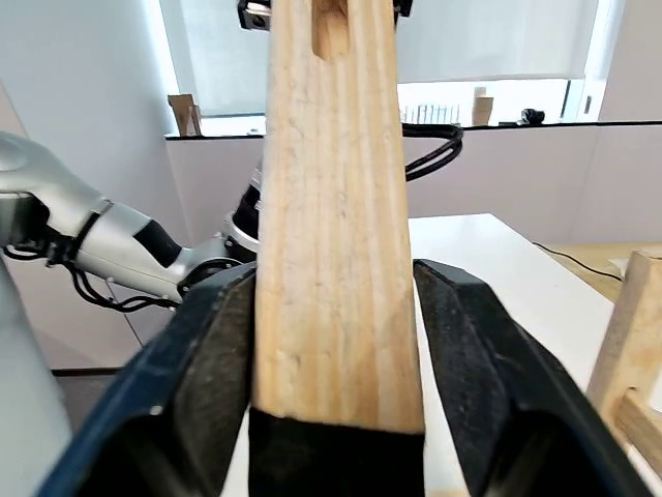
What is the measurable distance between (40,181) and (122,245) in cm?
8.4

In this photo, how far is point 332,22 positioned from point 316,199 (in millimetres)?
65

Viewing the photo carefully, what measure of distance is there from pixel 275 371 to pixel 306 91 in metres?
0.08

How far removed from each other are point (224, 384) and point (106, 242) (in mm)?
310

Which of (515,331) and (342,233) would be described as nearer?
(515,331)

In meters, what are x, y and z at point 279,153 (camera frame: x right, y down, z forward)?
(-0.017, -0.032, 0.094)

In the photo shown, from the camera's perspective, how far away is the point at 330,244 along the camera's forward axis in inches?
3.38

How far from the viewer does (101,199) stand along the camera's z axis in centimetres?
31.3

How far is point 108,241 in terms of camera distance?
300 millimetres

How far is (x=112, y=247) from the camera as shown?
0.990 ft

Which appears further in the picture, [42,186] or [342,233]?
[42,186]

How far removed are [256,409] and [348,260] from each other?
4.3cm

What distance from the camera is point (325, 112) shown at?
98 millimetres

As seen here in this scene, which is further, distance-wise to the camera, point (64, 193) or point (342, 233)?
point (64, 193)

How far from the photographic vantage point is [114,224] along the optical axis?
0.30m

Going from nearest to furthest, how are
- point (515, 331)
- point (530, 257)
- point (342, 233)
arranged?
point (515, 331) < point (342, 233) < point (530, 257)

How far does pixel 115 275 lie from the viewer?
1.026 ft

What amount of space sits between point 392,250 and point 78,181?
1.167ft

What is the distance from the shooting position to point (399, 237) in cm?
8.6

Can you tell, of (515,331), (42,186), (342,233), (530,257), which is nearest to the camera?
(515,331)

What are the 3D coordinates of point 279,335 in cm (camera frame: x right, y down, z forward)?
(-1.4, 1.9, 7.8)

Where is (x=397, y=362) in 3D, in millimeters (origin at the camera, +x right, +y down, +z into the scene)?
(15, 25, 76)

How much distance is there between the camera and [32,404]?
0.25 metres
